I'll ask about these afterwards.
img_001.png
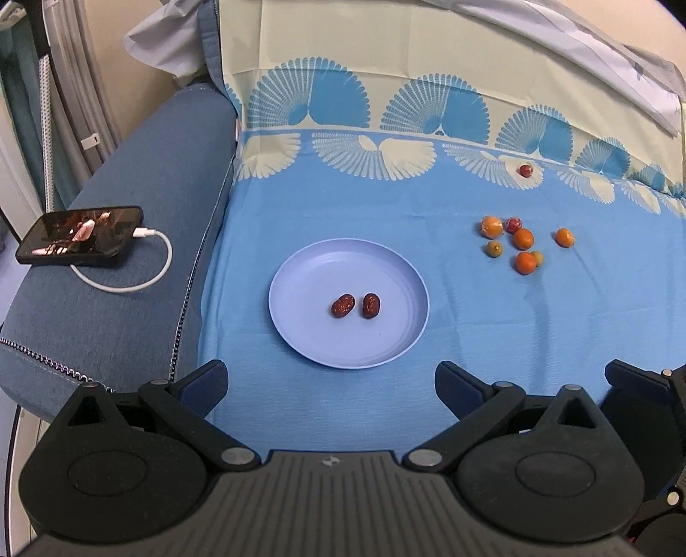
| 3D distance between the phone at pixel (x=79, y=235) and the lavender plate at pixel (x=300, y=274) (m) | 0.285 |
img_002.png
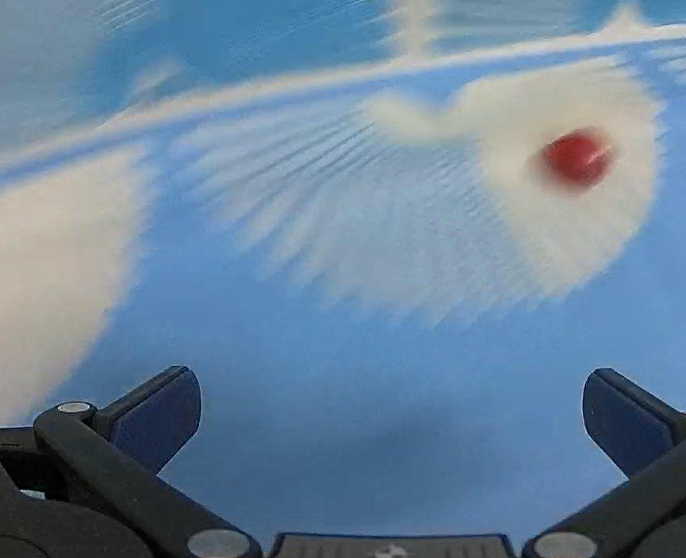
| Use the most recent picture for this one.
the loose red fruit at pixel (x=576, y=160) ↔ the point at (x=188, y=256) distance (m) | 0.204 |
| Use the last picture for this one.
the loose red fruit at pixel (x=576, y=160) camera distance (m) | 0.282 |
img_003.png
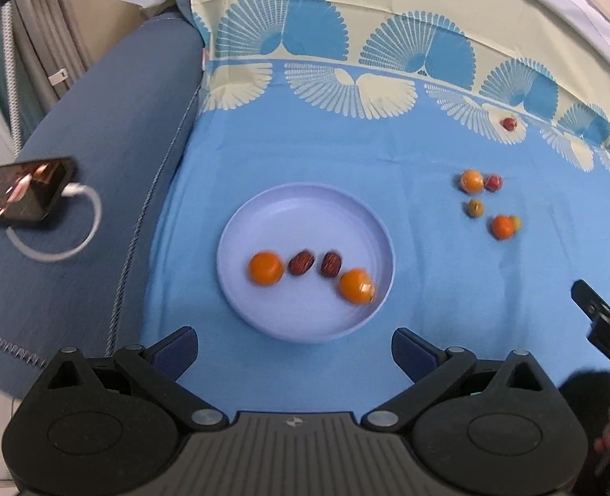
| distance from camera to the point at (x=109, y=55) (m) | 0.347 |
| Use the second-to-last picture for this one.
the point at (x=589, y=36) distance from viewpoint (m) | 0.341 |
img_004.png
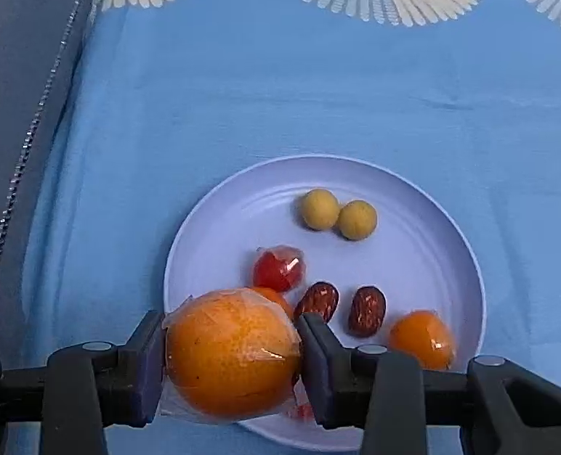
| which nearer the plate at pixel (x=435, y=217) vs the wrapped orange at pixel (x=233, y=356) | wrapped orange |
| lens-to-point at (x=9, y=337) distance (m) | 0.286 |
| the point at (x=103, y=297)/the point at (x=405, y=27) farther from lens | point at (x=405, y=27) |
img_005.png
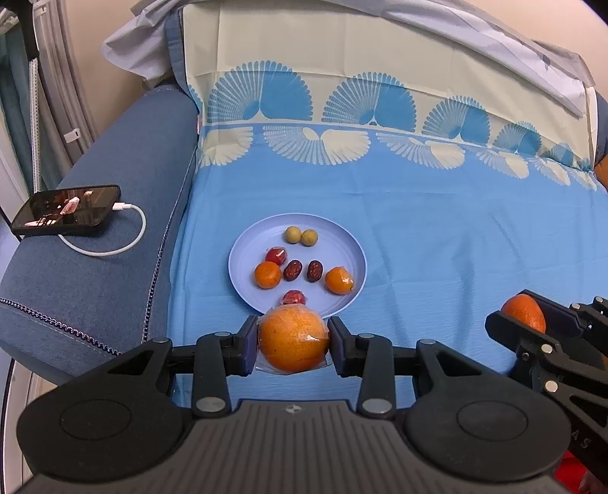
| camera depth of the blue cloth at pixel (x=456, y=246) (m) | 0.462 |
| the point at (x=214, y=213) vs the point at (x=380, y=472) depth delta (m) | 0.460 |
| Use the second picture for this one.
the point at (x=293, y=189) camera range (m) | 0.302 |
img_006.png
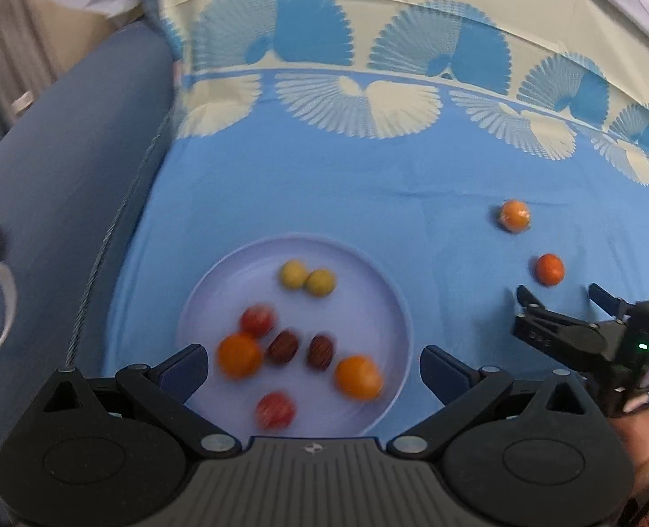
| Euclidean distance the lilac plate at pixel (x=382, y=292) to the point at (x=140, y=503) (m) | 0.269 |
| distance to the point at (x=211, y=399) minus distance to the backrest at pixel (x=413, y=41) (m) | -0.195 |
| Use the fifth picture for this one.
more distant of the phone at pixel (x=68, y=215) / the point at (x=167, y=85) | point at (x=167, y=85) |
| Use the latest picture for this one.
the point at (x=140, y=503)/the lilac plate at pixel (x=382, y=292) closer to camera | point at (x=140, y=503) |
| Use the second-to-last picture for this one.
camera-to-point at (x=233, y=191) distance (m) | 0.548 |
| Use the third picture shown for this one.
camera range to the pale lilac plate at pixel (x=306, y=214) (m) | 0.375 |
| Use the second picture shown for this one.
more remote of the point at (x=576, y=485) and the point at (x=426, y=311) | point at (x=426, y=311) |
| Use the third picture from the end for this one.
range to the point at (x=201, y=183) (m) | 0.384 |
